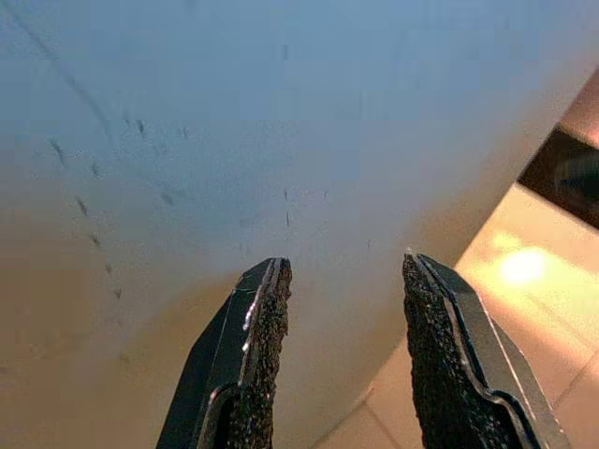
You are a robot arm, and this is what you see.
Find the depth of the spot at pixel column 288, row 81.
4.2 inches
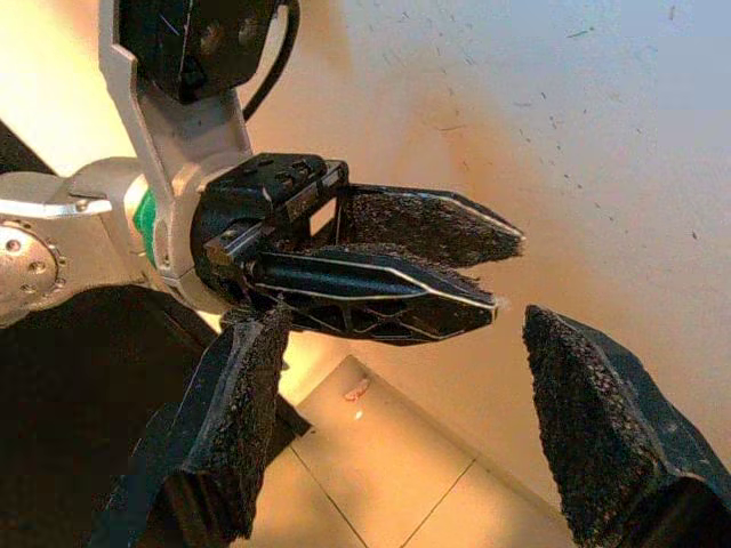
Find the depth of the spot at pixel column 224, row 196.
5.6 inches
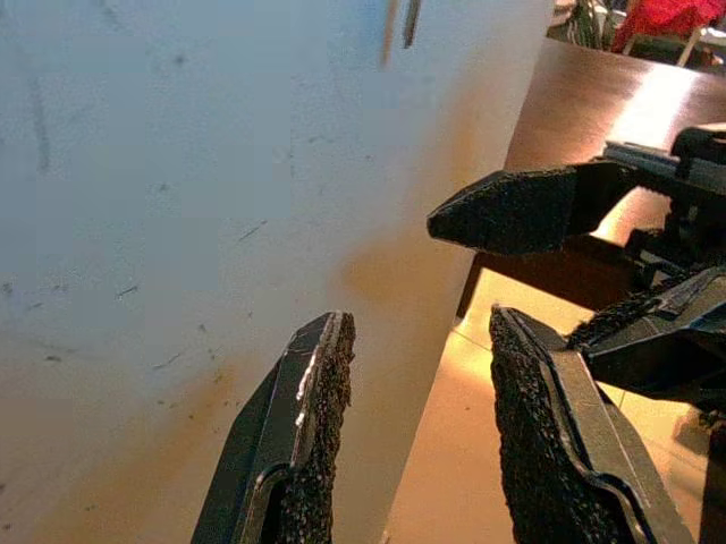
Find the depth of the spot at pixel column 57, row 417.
3.9 inches
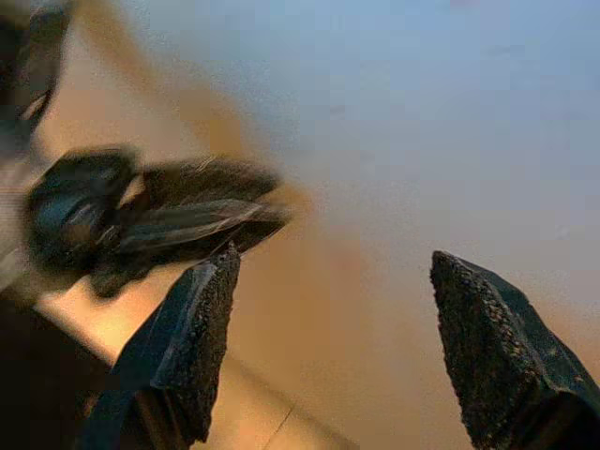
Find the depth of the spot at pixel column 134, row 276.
5.8 inches
